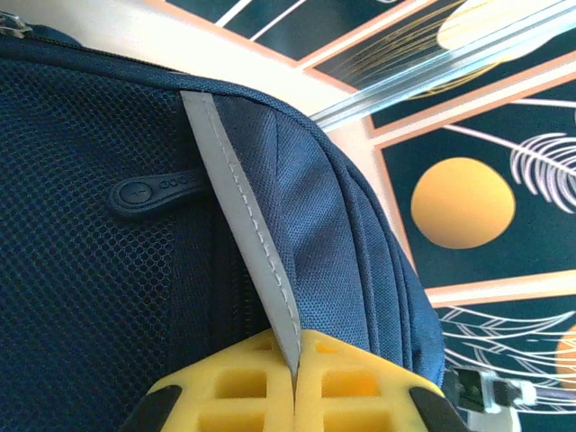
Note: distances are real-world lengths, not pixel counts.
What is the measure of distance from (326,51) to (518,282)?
536 millimetres

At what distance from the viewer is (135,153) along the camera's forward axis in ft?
0.366

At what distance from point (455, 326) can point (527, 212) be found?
26.1 centimetres

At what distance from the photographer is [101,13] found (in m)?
0.294

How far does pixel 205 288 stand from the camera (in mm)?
98

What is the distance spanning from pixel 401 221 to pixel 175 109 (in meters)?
0.694

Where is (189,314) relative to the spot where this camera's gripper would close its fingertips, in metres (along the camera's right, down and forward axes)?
(-0.028, -0.008, 0.002)

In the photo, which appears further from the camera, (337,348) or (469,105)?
(469,105)

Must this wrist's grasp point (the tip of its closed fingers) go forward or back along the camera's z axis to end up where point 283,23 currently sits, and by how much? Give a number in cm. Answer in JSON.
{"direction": "forward", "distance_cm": 30.3}

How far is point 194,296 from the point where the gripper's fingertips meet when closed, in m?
0.030

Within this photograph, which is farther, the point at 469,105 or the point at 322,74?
the point at 469,105

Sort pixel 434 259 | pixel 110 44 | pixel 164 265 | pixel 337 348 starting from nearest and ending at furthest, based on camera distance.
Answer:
pixel 337 348 < pixel 164 265 < pixel 110 44 < pixel 434 259

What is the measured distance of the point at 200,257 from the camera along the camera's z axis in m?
0.101

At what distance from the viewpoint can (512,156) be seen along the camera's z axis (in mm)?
630

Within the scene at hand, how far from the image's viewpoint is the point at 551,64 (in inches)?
22.95

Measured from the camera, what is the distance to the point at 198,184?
0.105 metres

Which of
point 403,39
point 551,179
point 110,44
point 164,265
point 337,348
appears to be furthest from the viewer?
point 551,179

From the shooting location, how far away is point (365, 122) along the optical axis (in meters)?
0.759

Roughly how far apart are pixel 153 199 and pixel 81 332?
1.51 inches

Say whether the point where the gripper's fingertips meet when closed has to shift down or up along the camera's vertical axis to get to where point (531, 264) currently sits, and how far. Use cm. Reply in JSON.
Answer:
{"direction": "down", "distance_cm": 4.9}

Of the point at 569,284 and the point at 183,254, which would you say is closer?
the point at 183,254

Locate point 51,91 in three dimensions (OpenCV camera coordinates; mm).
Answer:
(-72, -39, 108)

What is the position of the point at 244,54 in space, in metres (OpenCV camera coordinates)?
(-0.051, -0.199, 0.432)

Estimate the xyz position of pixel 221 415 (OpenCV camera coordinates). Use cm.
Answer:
(-1.1, 3.3, 5.9)

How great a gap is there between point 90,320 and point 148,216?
3.1cm

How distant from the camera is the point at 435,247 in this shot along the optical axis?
72.0 centimetres
